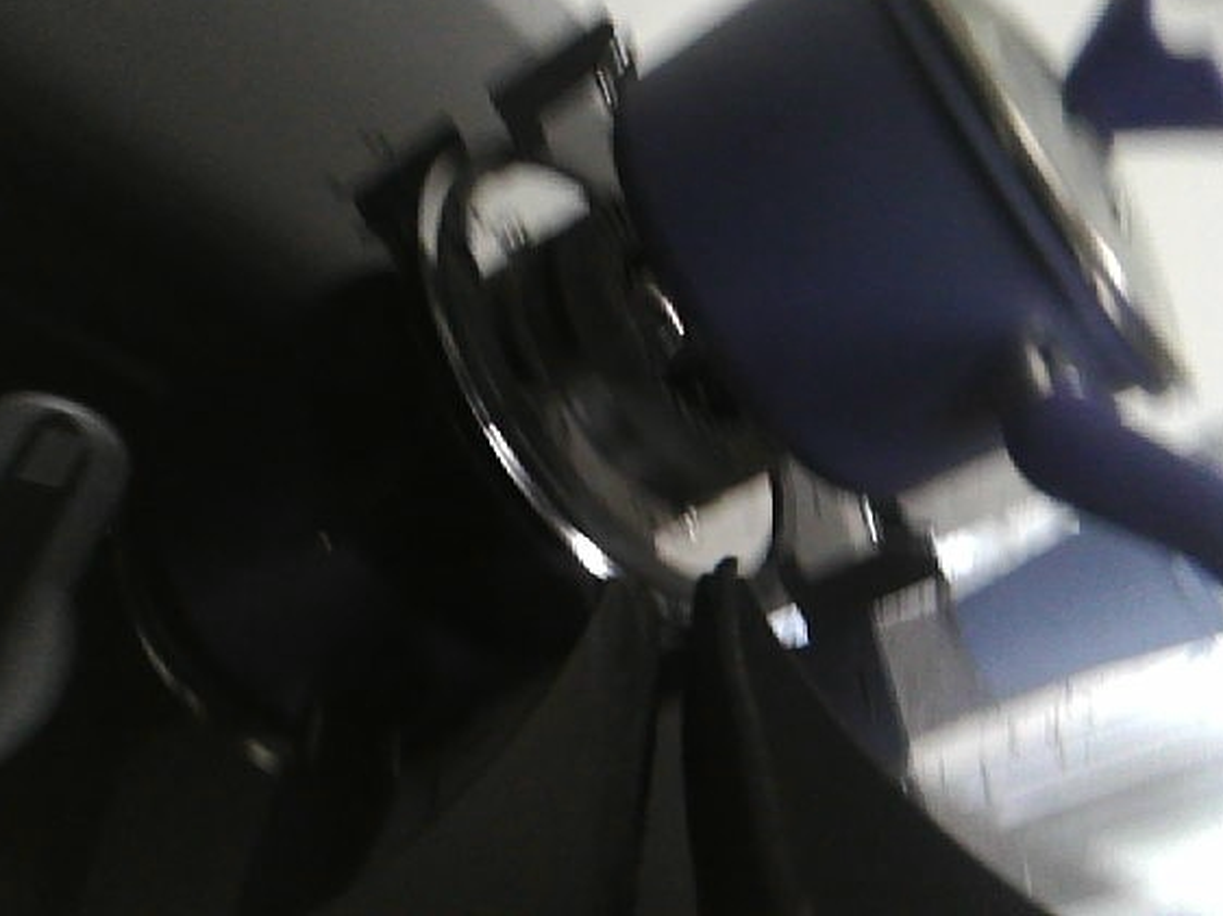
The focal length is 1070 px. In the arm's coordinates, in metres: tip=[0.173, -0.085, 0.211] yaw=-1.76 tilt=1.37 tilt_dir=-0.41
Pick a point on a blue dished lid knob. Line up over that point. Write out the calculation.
Blue dished lid knob: at (1126, 83)
Going straight down, the gripper lands: below the picture
Error right in the picture ≈ 0.088 m
Error up in the picture ≈ 0.192 m
Picture right, in the arm's axes = (cos(yaw), sin(yaw)) = (cos(-1.76), sin(-1.76)) = (-0.188, -0.982)
Picture up, in the arm's axes = (-sin(yaw), cos(yaw)) = (0.982, -0.188)
Move = error right × picture right + error up × picture up = 0.088 × (-0.188, -0.982) + 0.192 × (0.982, -0.188) = (0.172, -0.123) m
Target = tip + move = (0.173, -0.085) + (0.172, -0.123) = (0.345, -0.208) m
Length of the move = √(0.172² + (-0.123)²) = 0.211 m
Lined up before the move (within 0.02 m)? 0.211 ≥ 0.02, so no
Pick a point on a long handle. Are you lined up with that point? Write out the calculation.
Long handle: at (1067, 438)
Going straight down, the gripper lands: below the picture
Error right in the picture ≈ 0.091 m
Error up in the picture ≈ 0.093 m
Picture right, in the arm's axes = (cos(yaw), sin(yaw)) = (cos(-1.76), sin(-1.76)) = (-0.188, -0.982)
Picture up, in the arm's axes = (-sin(yaw), cos(yaw)) = (0.982, -0.188)
Move = error right × picture right + error up × picture up = 0.091 × (-0.188, -0.982) + 0.093 × (0.982, -0.188) = (0.074, -0.107) m
Target = tip + move = (0.173, -0.085) + (0.074, -0.107) = (0.247, -0.192) m
Length of the move = √(0.074² + (-0.107)²) = 0.130 m
Lined up (within 0.02 m)? 0.130 ≥ 0.02, so no
